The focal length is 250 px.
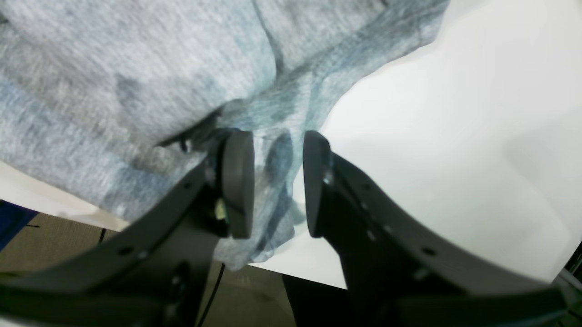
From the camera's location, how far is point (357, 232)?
0.074 metres

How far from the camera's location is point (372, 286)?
70 millimetres

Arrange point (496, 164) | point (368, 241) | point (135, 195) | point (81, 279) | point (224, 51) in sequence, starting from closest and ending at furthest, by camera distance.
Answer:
point (81, 279) < point (368, 241) < point (224, 51) < point (135, 195) < point (496, 164)

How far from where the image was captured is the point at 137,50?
0.095m

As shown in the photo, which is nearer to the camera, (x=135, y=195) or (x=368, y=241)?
(x=368, y=241)

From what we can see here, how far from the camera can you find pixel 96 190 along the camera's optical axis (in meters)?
0.137

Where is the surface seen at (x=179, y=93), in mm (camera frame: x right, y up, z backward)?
(-47, 29, -103)

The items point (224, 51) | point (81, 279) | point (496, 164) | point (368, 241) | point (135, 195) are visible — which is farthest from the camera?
point (496, 164)

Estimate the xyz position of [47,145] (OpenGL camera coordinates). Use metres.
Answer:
(-0.124, 0.009, -0.125)

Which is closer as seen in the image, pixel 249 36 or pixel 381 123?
pixel 249 36

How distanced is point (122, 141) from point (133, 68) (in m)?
0.055

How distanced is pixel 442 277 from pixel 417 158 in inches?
5.70

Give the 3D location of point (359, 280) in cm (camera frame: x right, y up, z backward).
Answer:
(2.1, -3.6, -7.6)

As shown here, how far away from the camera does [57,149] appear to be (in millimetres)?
127

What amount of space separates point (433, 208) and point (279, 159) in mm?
143

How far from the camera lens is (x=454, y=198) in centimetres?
20.1

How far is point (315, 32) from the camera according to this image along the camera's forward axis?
4.29 inches

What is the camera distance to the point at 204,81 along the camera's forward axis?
10.2cm

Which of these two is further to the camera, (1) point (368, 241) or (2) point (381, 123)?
(2) point (381, 123)

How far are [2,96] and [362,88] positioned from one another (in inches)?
7.12

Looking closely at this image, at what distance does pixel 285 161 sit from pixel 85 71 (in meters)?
0.095

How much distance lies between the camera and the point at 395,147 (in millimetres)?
171

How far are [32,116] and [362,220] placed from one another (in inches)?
6.30
